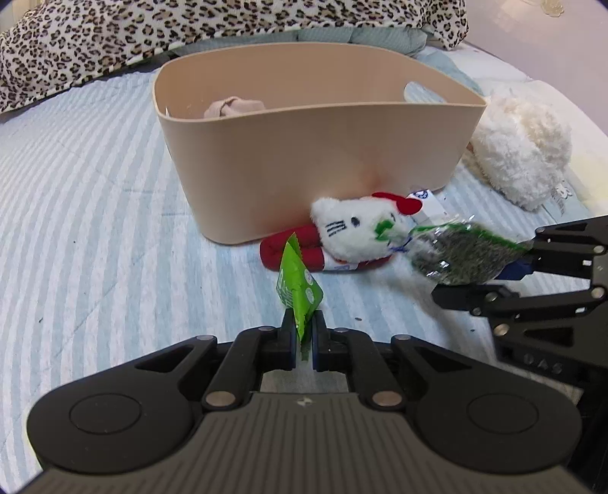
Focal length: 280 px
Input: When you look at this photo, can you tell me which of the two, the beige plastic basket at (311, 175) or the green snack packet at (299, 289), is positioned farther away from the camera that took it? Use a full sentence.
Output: Between the beige plastic basket at (311, 175) and the green snack packet at (299, 289), the greater distance from the camera belongs to the beige plastic basket.
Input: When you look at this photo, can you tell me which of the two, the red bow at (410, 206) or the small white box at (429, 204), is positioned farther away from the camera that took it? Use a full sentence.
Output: Between the red bow at (410, 206) and the small white box at (429, 204), the greater distance from the camera belongs to the small white box.
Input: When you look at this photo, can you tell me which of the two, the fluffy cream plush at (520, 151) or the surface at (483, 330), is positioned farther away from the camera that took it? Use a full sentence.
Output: Between the fluffy cream plush at (520, 151) and the surface at (483, 330), the greater distance from the camera belongs to the fluffy cream plush at (520, 151).
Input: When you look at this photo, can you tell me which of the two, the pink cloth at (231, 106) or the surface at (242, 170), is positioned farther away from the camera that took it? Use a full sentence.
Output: Between the pink cloth at (231, 106) and the surface at (242, 170), the greater distance from the camera belongs to the pink cloth at (231, 106).
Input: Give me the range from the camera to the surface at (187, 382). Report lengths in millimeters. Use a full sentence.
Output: The surface at (187, 382) appears at a camera distance of 67 mm.
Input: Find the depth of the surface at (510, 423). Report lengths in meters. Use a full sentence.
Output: In this image, the depth of the surface at (510, 423) is roughly 0.041 m.
